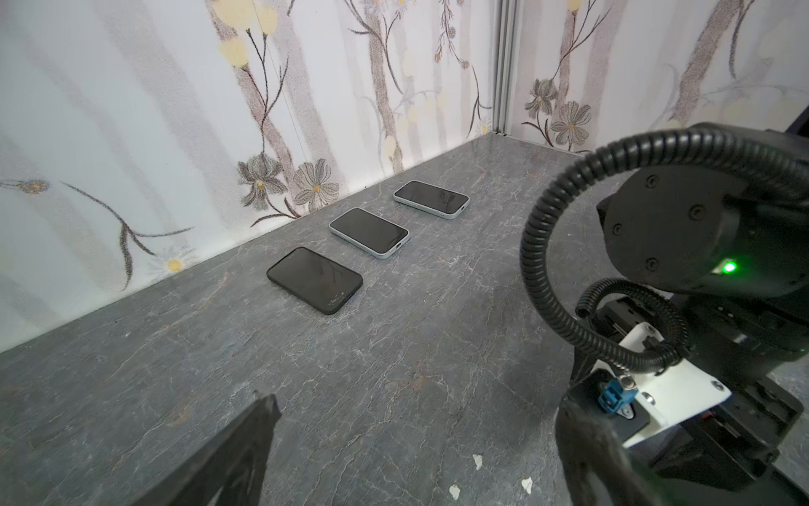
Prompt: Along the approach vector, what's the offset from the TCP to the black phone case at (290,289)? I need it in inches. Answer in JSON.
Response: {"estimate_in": 11.2}

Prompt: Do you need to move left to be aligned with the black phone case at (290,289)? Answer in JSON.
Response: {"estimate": true}

